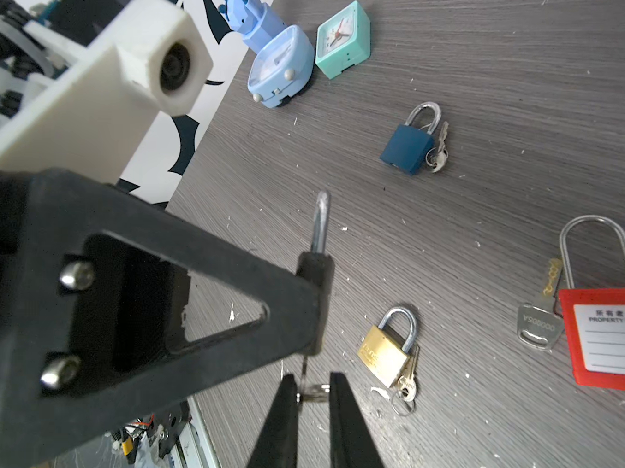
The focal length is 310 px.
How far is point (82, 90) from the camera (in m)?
0.104
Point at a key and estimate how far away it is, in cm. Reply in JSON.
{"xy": [406, 384], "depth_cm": 22.4}
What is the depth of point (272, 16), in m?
0.465
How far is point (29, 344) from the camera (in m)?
0.071
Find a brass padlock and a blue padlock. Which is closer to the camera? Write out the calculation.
Brass padlock: at (384, 357), depth ≈ 23.2 cm
Blue padlock: at (409, 146), depth ≈ 27.3 cm
Depths: 23.2 < 27.3
Closer to the camera: brass padlock
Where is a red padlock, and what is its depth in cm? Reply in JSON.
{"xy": [624, 357], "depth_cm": 14.9}
